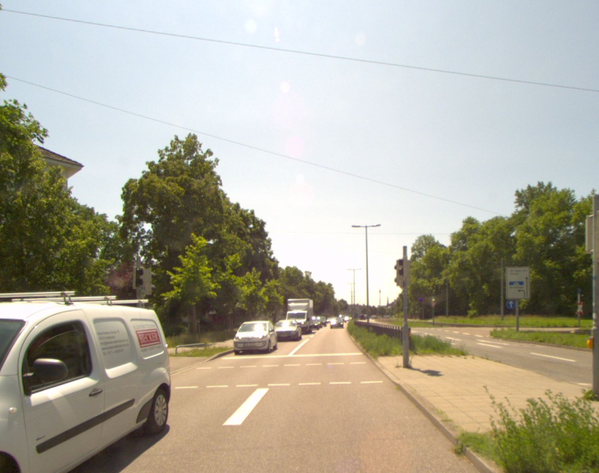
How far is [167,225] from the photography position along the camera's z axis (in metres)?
30.3

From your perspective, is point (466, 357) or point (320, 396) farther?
point (466, 357)

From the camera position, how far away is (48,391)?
3121 mm

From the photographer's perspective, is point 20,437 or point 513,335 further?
point 513,335

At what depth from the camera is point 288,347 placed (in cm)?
2210

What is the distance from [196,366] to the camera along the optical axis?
14673mm

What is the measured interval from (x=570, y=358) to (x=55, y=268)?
83.6 ft

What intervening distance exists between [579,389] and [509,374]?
160 centimetres

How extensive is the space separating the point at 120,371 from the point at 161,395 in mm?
1124

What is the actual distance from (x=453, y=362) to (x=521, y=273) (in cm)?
1714

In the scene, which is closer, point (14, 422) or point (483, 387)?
point (14, 422)

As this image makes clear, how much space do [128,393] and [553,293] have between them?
269ft

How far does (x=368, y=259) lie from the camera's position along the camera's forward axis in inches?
1320

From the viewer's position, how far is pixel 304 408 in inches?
279

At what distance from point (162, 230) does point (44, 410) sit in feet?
91.3

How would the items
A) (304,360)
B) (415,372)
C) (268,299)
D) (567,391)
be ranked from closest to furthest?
(567,391) < (415,372) < (304,360) < (268,299)

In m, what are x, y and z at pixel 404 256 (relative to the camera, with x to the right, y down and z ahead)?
(2.87, 0.58, 11.29)

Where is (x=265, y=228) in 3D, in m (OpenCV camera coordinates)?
(-4.68, -0.83, 61.45)

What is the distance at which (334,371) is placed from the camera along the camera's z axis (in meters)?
11.9

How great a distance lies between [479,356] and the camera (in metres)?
15.3

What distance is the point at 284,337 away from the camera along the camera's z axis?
26313 mm

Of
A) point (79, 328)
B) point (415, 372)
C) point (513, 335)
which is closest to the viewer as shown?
point (79, 328)

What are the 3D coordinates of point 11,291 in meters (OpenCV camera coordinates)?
(-13.35, 2.67, 20.14)
